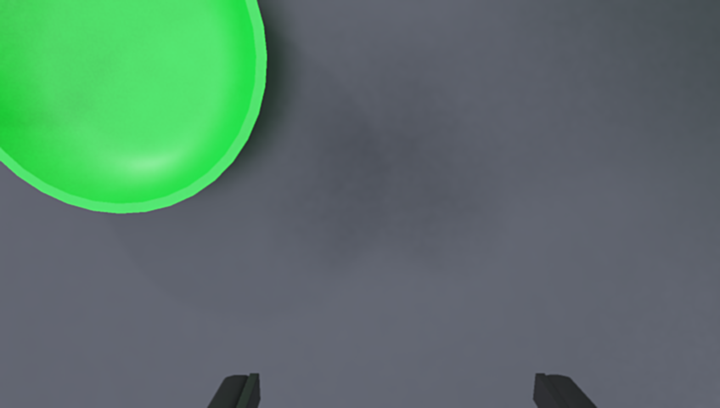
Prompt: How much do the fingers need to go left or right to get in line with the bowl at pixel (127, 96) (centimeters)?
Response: 8.7cm left

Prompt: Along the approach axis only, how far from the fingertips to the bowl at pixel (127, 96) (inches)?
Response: about 2.3in

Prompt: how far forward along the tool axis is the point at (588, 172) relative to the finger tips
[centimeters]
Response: about 5.7cm

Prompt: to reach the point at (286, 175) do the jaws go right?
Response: no

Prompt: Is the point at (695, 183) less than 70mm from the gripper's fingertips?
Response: no

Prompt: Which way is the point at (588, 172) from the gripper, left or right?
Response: right

